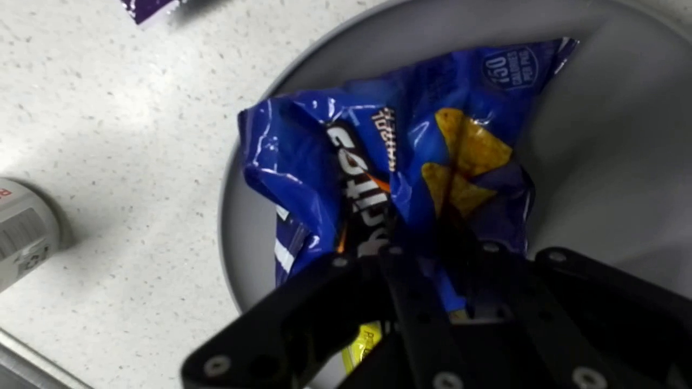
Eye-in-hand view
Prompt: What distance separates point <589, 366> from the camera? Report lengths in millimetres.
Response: 72 millimetres

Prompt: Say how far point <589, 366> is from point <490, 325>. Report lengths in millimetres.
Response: 24 millimetres

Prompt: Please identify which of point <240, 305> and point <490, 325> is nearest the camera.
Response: point <490, 325>

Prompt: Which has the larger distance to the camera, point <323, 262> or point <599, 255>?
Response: point <599, 255>

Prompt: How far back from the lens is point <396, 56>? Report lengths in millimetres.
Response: 174 millimetres

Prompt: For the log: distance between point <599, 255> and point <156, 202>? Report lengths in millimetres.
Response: 245 millimetres

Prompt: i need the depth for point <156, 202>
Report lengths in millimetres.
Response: 226 millimetres

